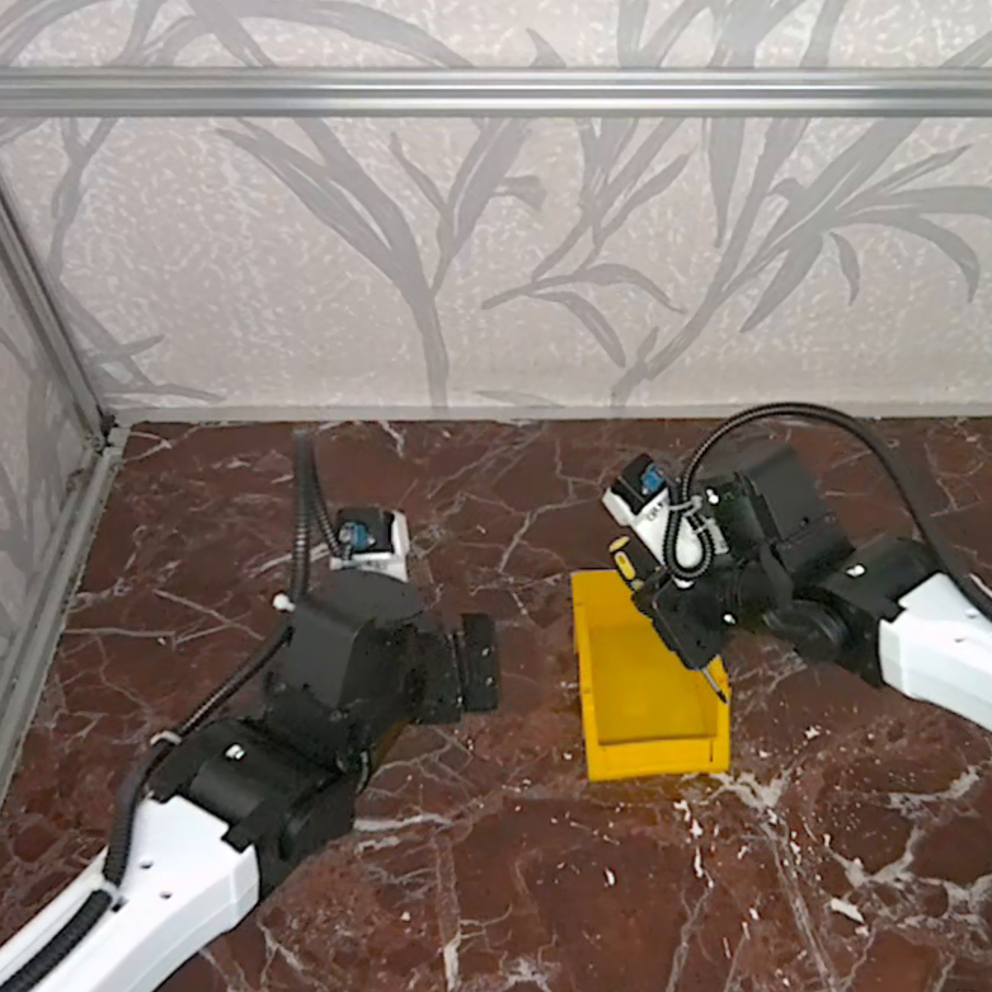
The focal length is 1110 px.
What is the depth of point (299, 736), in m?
0.600
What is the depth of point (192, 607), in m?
1.078
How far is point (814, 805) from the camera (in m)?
0.949
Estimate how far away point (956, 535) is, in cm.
114.7
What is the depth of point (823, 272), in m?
1.148
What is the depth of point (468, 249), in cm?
111.5
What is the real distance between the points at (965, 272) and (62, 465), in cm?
99.5
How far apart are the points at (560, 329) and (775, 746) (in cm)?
49.6
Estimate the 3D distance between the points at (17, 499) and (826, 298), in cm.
86.2
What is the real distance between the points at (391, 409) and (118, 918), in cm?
83.1
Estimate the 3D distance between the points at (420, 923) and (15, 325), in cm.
71.8
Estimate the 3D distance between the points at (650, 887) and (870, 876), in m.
0.181
